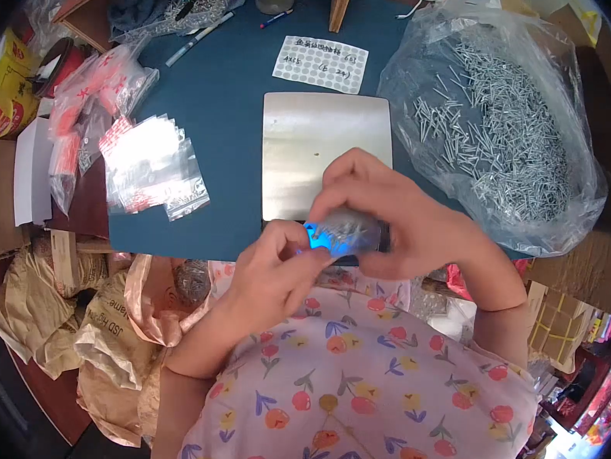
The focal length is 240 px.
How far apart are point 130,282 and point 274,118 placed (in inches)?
15.67

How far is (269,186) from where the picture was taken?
10.62 inches

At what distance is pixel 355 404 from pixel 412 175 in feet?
0.96

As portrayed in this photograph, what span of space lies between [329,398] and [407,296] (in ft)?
1.01

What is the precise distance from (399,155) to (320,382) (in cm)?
29.9

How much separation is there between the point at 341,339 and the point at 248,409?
0.13 metres

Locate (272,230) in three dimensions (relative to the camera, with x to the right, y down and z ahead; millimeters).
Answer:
(-26, 1, 185)

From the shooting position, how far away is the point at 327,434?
0.15m

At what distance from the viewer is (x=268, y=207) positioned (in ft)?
0.89

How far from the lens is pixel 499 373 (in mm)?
144

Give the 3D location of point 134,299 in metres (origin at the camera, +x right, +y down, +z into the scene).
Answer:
(-0.335, 0.137, 0.362)

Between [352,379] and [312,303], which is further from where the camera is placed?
[312,303]

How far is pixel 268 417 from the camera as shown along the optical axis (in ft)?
0.55

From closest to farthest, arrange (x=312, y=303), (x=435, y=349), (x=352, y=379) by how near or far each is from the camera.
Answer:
1. (x=352, y=379)
2. (x=435, y=349)
3. (x=312, y=303)

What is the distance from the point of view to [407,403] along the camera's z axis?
16.6 centimetres

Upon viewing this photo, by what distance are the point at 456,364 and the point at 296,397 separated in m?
0.18

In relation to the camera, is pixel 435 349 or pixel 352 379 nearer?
pixel 352 379

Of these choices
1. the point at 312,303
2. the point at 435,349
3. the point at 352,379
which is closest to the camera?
the point at 352,379

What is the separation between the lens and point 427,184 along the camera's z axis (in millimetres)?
310

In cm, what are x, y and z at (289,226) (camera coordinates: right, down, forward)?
(-1.3, -0.2, 19.2)

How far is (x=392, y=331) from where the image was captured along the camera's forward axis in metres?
0.28

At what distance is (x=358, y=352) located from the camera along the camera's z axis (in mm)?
226
